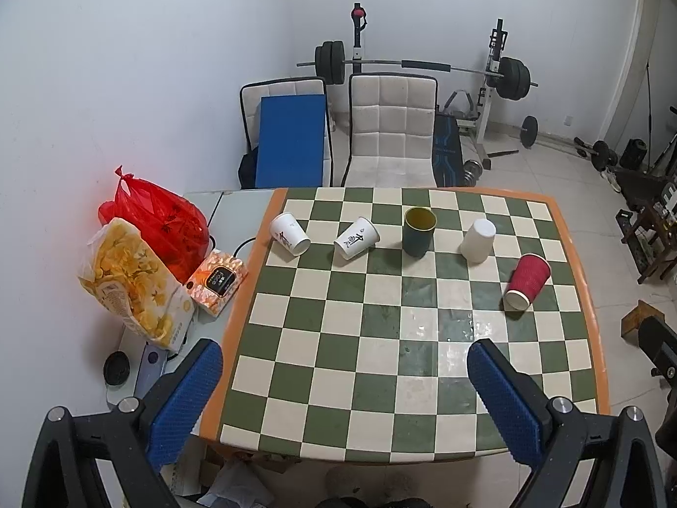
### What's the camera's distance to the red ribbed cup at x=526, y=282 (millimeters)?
Around 579 millimeters.

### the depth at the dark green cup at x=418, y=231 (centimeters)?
That's 63.3 centimeters.

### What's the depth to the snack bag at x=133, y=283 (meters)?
0.467 meters or so.

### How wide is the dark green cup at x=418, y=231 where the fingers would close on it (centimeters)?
My estimate is 6.9 centimeters.

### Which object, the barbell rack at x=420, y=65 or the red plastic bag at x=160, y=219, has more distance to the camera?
The barbell rack is further away.

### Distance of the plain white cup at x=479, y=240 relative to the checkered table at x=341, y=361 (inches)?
I get 16.1 inches.

